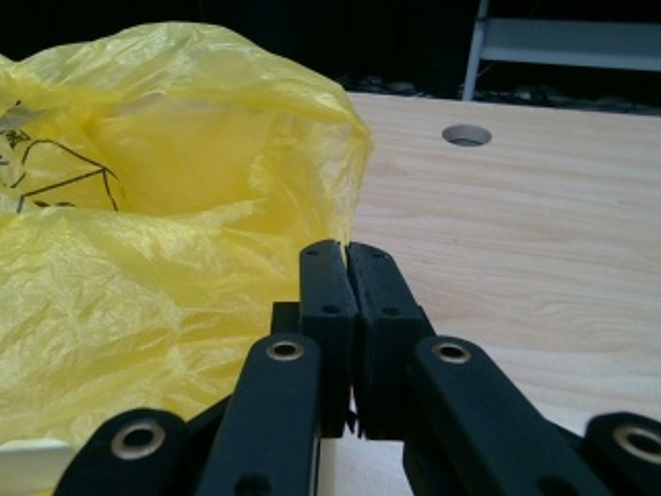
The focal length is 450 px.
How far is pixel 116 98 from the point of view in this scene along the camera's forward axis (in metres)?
0.174

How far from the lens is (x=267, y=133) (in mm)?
170

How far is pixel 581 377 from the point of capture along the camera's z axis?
0.257m

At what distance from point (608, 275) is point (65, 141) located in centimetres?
33.5

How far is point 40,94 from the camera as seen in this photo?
0.174m

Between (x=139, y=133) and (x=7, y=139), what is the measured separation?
5.7 cm

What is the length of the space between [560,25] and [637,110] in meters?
0.496

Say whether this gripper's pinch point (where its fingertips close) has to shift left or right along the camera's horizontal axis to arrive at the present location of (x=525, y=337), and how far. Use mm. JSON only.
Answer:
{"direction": "right", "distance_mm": 116}

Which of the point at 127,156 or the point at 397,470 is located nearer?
the point at 127,156

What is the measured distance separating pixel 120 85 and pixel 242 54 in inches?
1.99

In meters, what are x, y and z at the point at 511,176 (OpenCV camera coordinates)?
(0.161, -0.064, 0.412)

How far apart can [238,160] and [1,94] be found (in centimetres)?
10.2

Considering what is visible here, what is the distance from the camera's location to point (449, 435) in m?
0.058

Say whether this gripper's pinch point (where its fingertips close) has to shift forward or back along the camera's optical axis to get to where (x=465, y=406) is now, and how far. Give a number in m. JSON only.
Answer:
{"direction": "back", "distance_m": 0.054}

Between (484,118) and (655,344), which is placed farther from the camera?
(484,118)

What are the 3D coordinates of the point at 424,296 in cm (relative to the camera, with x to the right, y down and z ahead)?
(6.2, 3.3, 30.6)

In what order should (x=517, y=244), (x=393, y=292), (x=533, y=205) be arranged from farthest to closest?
(x=533, y=205), (x=517, y=244), (x=393, y=292)

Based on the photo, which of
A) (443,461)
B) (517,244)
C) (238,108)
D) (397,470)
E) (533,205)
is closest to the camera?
(443,461)

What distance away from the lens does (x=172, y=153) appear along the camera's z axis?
18.2 cm

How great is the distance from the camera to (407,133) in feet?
1.581

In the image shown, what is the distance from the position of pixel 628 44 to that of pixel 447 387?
6.303 feet

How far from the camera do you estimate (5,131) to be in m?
0.179

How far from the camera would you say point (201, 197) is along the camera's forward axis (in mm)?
188

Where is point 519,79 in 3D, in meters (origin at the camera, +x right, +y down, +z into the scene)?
(0.817, -0.733, 1.995)

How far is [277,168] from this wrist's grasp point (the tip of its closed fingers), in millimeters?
72

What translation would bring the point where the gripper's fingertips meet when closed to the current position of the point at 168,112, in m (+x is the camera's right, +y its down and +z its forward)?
(-0.066, -0.060, 0.062)

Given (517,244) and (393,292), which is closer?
(393,292)
